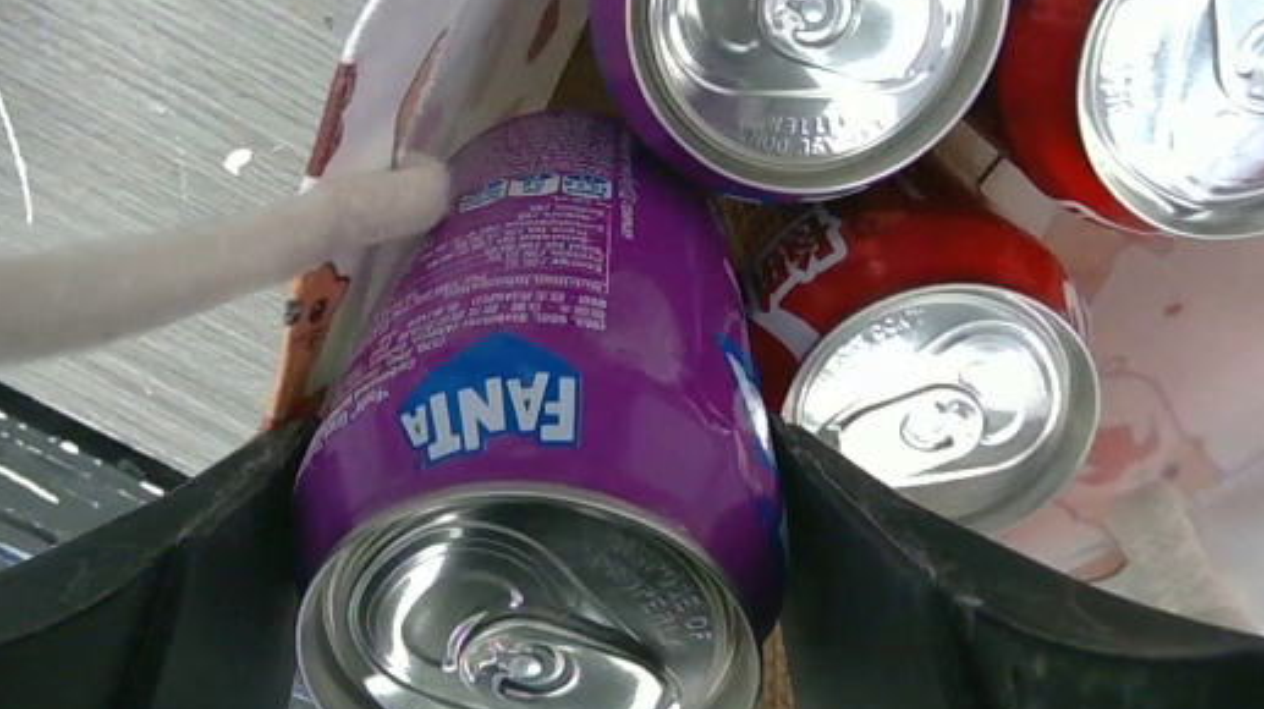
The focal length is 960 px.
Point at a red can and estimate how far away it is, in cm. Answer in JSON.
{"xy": [918, 323], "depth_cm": 15.7}
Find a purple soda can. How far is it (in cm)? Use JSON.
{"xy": [543, 526], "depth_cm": 10.3}
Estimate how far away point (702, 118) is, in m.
0.146
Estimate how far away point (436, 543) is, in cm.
10.5
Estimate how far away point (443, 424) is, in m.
0.106
